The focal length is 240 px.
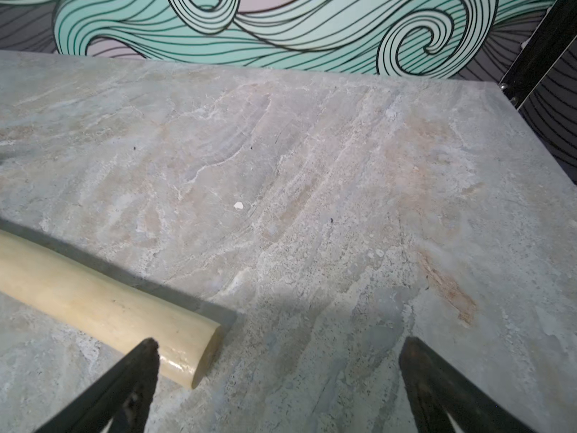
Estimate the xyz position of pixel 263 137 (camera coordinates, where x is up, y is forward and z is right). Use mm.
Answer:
(81, 264, -27)

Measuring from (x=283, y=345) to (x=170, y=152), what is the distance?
0.658ft

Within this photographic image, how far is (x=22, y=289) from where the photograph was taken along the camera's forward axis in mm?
141

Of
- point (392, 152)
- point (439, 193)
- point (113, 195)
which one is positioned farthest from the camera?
point (392, 152)

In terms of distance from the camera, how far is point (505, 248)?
201 mm

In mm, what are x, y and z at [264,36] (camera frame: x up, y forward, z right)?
(263, 377, -38)

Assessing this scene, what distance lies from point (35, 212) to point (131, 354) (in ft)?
0.678

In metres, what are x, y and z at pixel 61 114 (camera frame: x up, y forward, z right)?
(0.112, 0.269, -0.267)

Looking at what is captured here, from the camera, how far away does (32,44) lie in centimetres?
40.8

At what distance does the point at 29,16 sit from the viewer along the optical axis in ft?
1.249

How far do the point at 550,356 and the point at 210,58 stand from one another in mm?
500

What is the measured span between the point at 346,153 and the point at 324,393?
19.8cm

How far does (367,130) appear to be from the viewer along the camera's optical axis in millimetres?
280

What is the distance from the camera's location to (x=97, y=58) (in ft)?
1.149

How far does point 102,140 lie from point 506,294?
380 millimetres

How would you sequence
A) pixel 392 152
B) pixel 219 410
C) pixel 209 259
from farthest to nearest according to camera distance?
pixel 392 152 > pixel 209 259 > pixel 219 410

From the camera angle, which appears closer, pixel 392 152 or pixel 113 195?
pixel 113 195

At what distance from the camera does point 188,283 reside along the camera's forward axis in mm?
167

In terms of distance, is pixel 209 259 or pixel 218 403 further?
pixel 209 259

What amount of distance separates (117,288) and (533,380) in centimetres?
25.5

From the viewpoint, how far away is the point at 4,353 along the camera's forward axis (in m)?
0.137

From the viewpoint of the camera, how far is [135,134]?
0.838ft
